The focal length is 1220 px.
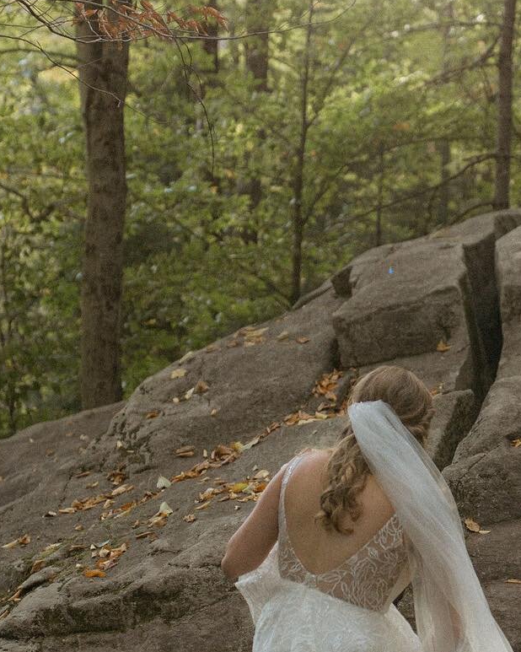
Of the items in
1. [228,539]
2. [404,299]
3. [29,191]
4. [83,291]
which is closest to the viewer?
[228,539]

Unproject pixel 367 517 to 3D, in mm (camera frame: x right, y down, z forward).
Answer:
(407, 728, 4599)

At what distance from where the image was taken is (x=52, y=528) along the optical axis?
28.3ft

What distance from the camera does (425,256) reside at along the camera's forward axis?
1107 centimetres

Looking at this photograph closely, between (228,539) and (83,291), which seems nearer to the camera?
(228,539)

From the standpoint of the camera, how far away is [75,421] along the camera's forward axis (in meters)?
11.4

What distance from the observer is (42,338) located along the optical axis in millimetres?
15595

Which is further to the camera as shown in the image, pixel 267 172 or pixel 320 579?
pixel 267 172

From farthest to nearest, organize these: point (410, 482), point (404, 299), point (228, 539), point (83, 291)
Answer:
point (83, 291) → point (404, 299) → point (228, 539) → point (410, 482)

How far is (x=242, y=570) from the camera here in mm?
4864

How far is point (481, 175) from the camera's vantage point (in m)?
18.8

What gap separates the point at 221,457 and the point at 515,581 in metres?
3.04

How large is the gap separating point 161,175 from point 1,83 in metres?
2.32

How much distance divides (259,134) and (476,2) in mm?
4353

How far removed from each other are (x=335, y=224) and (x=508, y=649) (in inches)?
443

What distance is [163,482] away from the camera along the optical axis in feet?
28.8

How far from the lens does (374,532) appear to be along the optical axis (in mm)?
4611

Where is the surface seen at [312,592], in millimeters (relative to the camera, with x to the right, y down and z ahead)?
(197, 1036, 4679)

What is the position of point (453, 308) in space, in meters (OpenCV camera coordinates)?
(1.57, -0.15, 9.87)

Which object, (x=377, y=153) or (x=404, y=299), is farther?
(x=377, y=153)

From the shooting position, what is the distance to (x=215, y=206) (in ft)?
49.9

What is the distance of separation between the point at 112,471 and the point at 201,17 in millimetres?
4479

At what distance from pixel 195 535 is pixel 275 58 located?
27.8ft
